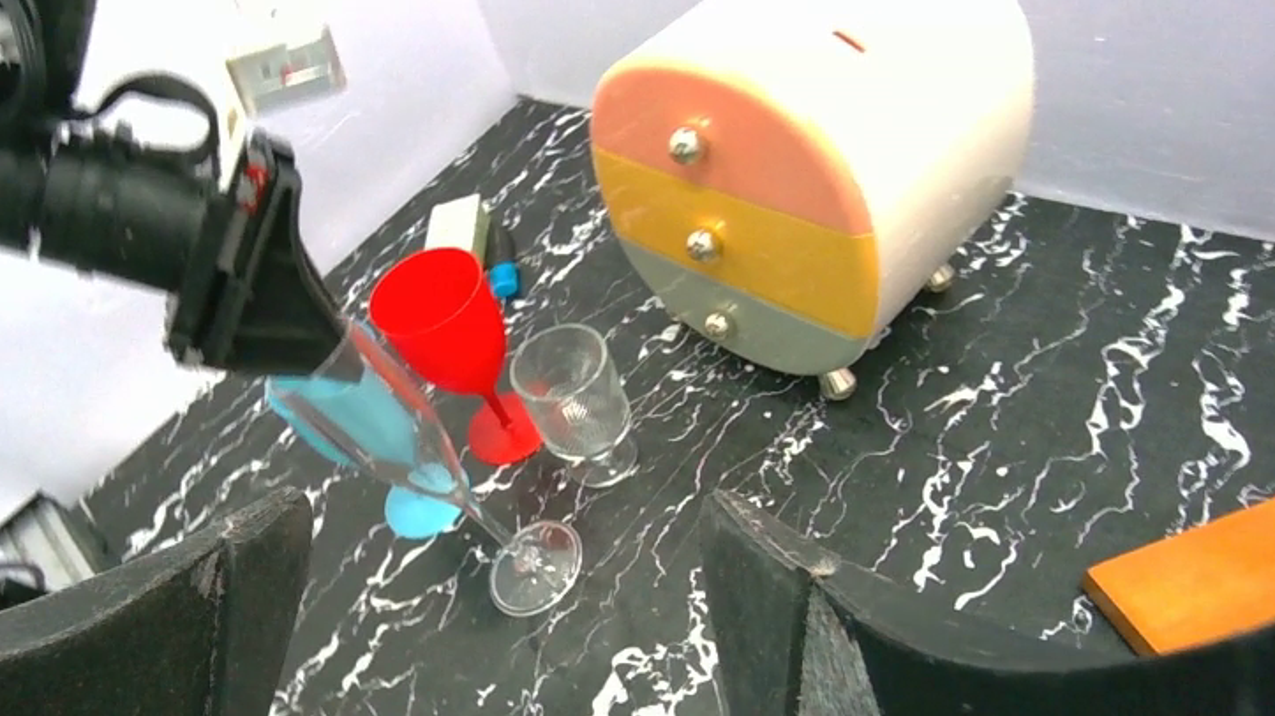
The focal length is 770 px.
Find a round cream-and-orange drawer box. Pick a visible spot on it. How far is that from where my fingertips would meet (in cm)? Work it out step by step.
Where the fingertips would meet: pixel (500, 507), depth: about 14.9 cm
Round cream-and-orange drawer box: pixel (812, 119), depth: about 38.5 cm
Ahead = object depth - fingertip depth = 38.5 - 14.9 = 23.6 cm
Right of the fingertips: about 14.5 cm
Down from the fingertips: about -16.9 cm
Distance = sqrt(ahead^2 + right^2 + down^2) = sqrt(23.6^2 + 14.5^2 + (-16.9)^2) = 32.4 cm
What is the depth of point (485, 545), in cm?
57.7
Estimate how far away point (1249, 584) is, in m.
0.386
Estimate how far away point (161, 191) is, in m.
0.312
